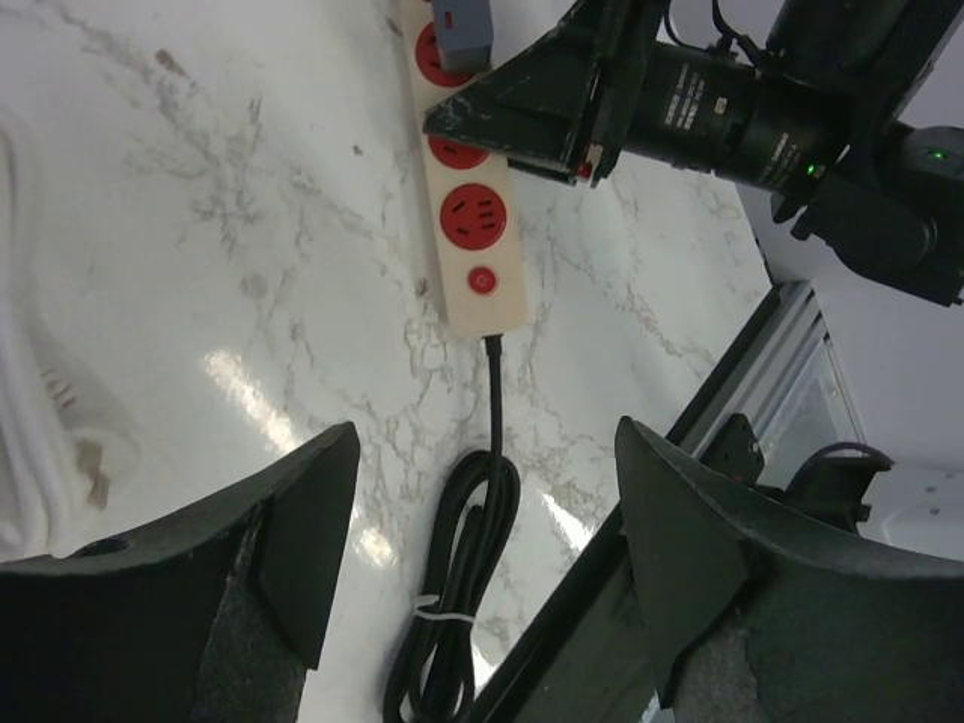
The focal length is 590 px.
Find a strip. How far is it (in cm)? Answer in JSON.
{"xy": [464, 226], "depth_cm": 32.9}
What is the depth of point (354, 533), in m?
0.32
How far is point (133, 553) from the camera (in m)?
0.07
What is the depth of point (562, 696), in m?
0.41
